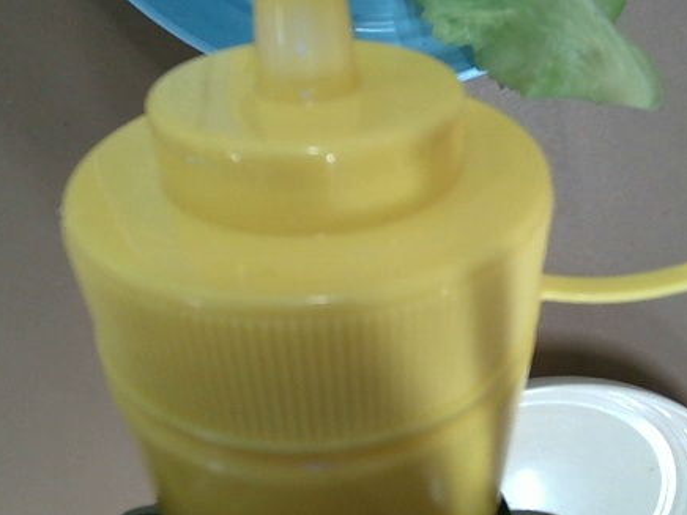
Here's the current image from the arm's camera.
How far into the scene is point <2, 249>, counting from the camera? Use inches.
That's 9.6 inches.

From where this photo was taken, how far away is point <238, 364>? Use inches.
Roughly 3.2 inches from the viewpoint.

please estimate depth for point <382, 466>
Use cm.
Around 9.0 centimetres.

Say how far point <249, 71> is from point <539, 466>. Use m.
I'd say 0.254 metres.

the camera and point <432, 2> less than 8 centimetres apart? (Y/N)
N.

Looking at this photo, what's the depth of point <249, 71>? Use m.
Somewhere near 0.107 metres.

